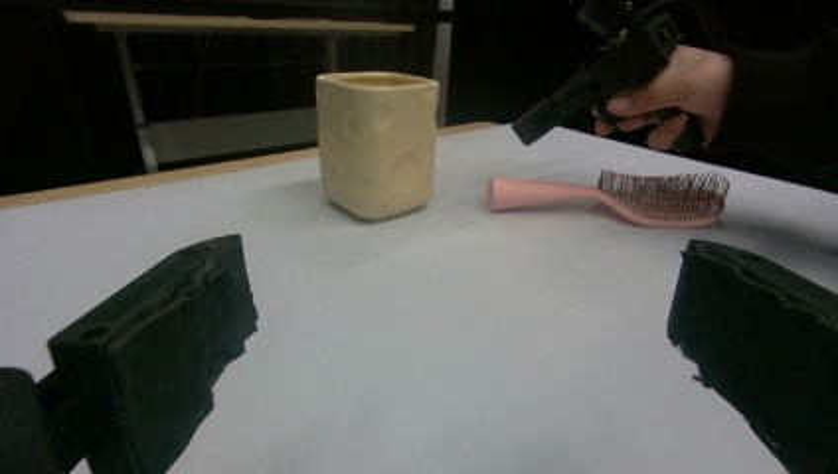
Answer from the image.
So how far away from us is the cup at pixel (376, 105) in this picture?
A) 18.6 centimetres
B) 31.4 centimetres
B)
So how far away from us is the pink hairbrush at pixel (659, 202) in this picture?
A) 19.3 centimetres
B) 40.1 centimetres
B)
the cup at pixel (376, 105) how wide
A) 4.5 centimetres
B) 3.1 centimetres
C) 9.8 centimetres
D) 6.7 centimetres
C)
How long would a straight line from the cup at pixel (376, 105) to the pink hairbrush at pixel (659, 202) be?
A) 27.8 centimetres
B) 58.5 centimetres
A)
